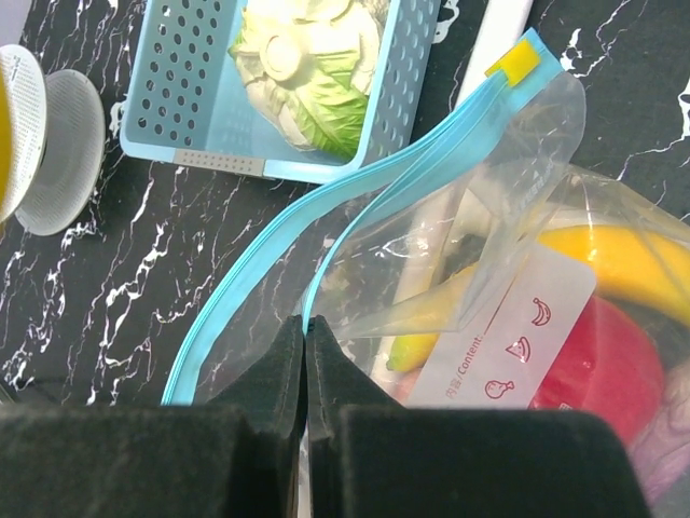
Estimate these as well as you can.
Along the viewing direction, how far away is point (403, 101)? Round it. Tell me briefly.
Answer:
Looking through the camera, point (403, 101) is about 30 cm away.
Is point (672, 271) at less than 31 cm from the camera?
Answer:
yes
Which is further into the scene, point (74, 146) or point (635, 154)? Tell me briefly.
Answer:
From the camera's viewpoint, the farther of point (74, 146) and point (635, 154) is point (74, 146).
Depth of point (86, 84) from the viewer? Round it. Tell me briefly.
Answer:
The camera is separated from point (86, 84) by 51 cm.
which is deeper point (395, 73) or point (671, 410)
Tell me briefly.
Answer:
As for point (395, 73) and point (671, 410), the farther away is point (395, 73).
Using depth, how far is point (86, 84) from point (672, 271)? Round it. Tell me briefly.
Answer:
In the real scene, point (86, 84) and point (672, 271) are separated by 56 cm, point to point.
